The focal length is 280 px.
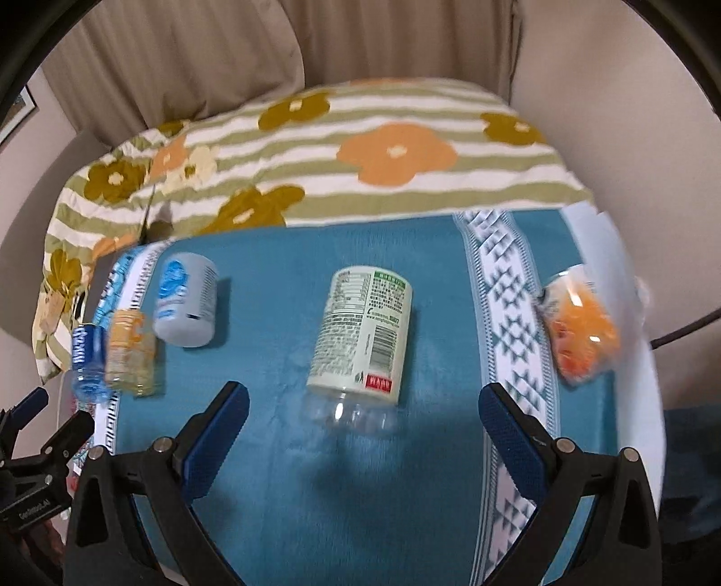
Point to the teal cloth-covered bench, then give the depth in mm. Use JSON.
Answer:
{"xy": [280, 473], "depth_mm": 186}

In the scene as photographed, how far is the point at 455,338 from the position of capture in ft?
0.719

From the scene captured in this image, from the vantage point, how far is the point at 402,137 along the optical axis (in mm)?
626

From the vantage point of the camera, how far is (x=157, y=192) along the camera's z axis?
700 mm

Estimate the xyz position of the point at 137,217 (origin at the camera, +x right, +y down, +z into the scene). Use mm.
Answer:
(-766, -306, 677)

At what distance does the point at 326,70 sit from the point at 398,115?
22.28 inches

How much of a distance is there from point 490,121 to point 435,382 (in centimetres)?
83.1

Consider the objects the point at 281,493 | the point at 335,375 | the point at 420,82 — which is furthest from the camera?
the point at 420,82

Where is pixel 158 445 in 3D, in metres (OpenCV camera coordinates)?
(-0.064, 0.043, 0.061)

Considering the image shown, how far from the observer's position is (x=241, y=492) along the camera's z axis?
180 mm

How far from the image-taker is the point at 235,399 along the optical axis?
0.095 meters

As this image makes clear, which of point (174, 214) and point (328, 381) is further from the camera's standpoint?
point (174, 214)

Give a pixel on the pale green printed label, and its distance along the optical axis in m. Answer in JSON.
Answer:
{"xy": [363, 336], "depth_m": 0.164}

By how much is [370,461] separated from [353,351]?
9.4 cm

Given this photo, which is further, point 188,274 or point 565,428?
point 188,274

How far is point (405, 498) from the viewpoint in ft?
0.557

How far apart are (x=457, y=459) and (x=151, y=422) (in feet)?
0.978

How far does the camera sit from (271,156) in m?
0.666

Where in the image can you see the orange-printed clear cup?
(581, 329)

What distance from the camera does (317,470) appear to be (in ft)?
0.610
